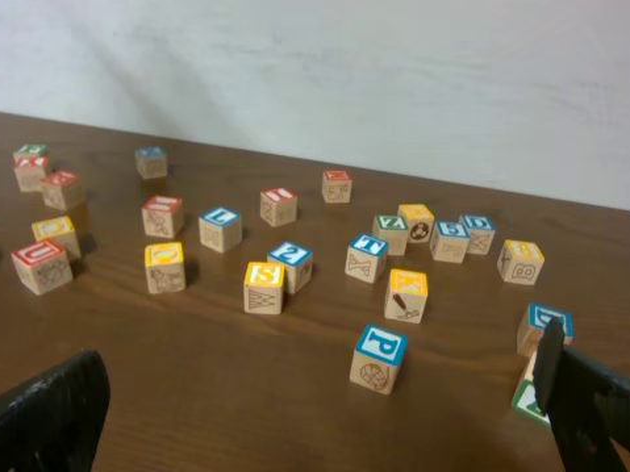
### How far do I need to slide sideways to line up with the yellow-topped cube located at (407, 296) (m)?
0.068 right

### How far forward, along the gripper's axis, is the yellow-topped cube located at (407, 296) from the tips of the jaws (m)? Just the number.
0.218

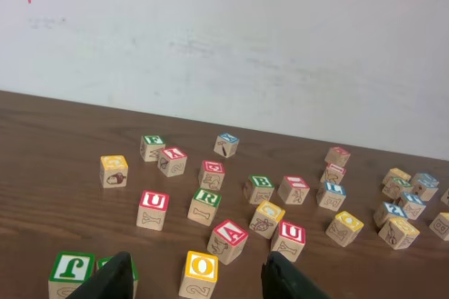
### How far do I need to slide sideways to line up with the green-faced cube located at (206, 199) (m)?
0.014 right

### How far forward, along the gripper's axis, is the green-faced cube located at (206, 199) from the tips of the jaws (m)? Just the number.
0.228

